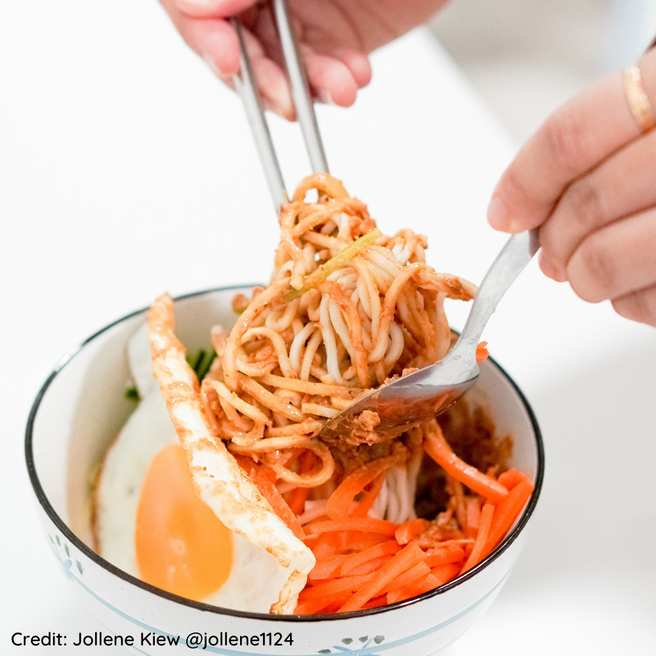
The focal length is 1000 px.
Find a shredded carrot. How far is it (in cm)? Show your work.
Location: (460, 466)
Endpoints: (426, 436), (500, 500)
Apparent size = √((500 - 426)² + (500 - 436)²) = 98 px
Actual size ≈ 3.1 cm
Depth = focal length · actual size / apparent size = 1000 · 3.1 / 98 = 31.6 cm
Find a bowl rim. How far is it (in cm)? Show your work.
Location: (229, 611)
Endpoints: (29, 465), (513, 540)
Apparent size = √((513 - 29)² + (540 - 465)²) = 490 px
Actual size ≈ 13.4 cm
Depth = focal length · actual size / apparent size = 1000 · 13.4 / 490 = 27.3 cm
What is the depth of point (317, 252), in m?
0.324
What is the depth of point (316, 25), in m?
0.420
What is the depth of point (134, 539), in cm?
31.9
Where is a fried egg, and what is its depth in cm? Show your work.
Location: (172, 513)
Endpoints: (128, 344), (225, 606)
Apparent size = √((225 - 128)² + (606 - 344)²) = 279 px
Actual size ≈ 8.8 cm
Depth = focal length · actual size / apparent size = 1000 · 8.8 / 279 = 31.5 cm
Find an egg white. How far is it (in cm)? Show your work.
Location: (127, 485)
Endpoints: (127, 349), (237, 609)
Apparent size = √((237 - 127)² + (609 - 349)²) = 282 px
Actual size ≈ 9.3 cm
Depth = focal length · actual size / apparent size = 1000 · 9.3 / 282 = 33.0 cm
